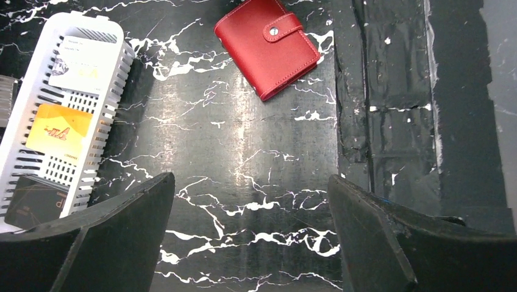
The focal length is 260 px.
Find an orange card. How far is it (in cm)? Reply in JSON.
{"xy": [61, 123], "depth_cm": 30.6}
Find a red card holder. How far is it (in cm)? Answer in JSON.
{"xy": [270, 48], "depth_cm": 28.6}
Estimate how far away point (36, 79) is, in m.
0.307
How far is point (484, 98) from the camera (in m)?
0.262
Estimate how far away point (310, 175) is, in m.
0.281
